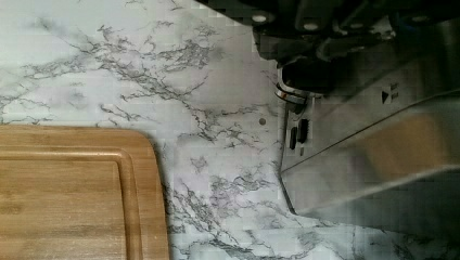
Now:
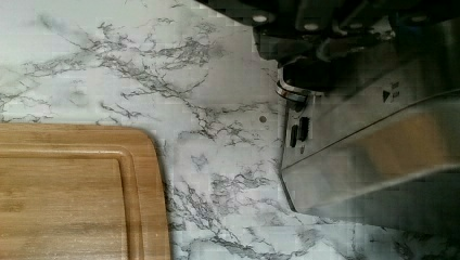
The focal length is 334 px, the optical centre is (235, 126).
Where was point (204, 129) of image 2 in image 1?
[203, 131]
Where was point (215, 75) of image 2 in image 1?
[214, 77]
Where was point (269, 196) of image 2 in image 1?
[269, 199]
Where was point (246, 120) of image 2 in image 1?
[246, 123]
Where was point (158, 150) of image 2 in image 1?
[158, 152]
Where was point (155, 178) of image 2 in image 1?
[154, 180]
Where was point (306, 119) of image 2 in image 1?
[305, 121]
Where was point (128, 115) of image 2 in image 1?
[127, 117]
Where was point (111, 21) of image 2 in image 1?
[110, 23]
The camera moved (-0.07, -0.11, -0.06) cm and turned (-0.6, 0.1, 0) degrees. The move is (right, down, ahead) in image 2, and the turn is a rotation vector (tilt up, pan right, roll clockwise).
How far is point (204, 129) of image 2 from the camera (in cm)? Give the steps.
In image 1: (203, 131)
Lens distortion: small
Without the rotation = (203, 131) rotated by (0.6, -0.1, 0) degrees = (202, 128)
Parallax in x = 202 - 204 = -2 px, too small to triangulate
Depth by eye ≈ 26.9 cm
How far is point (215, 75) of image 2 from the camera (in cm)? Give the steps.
In image 1: (214, 77)
Lens distortion: small
Without the rotation = (214, 77) rotated by (0.6, -0.1, 0) degrees = (213, 73)
Parallax in x = 213 - 215 = -2 px, too small to triangulate
Depth by eye ≈ 28.5 cm
